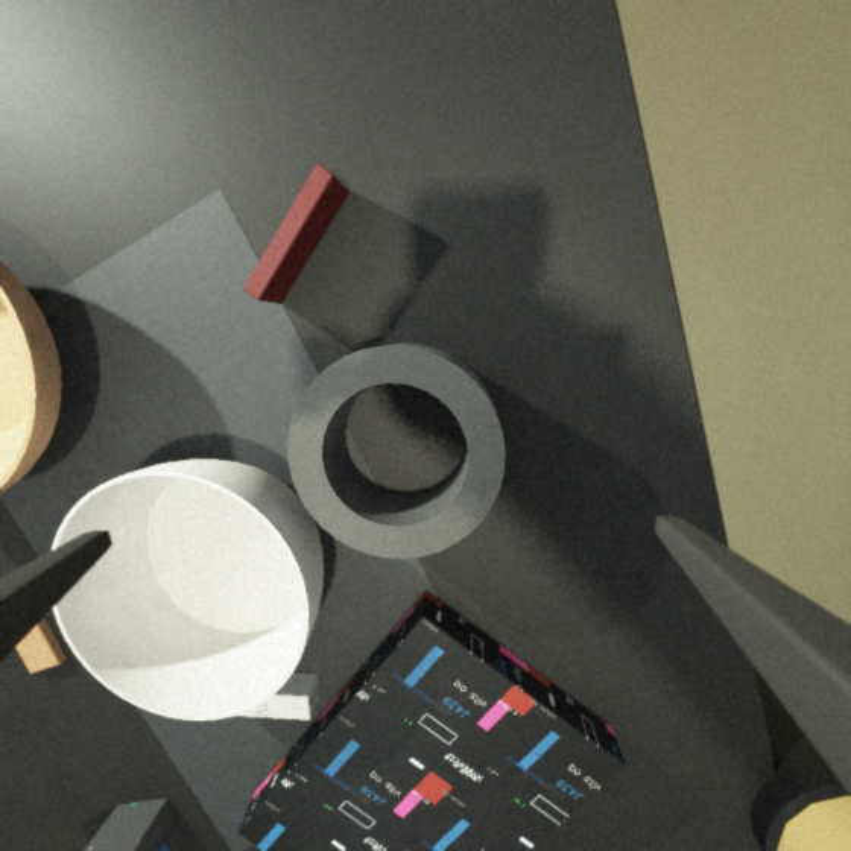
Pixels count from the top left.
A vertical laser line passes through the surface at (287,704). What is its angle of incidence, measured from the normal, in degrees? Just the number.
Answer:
2
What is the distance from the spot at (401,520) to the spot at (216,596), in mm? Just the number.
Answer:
157
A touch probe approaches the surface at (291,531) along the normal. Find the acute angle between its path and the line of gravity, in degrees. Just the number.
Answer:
87
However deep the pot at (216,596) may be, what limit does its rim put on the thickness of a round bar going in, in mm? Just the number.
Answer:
142
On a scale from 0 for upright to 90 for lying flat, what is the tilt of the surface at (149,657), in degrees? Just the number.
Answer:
9
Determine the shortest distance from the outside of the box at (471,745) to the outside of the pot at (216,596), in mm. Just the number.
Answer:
47
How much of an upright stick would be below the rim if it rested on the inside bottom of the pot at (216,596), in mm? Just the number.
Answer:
60
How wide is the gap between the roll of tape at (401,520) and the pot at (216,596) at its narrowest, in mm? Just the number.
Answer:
12
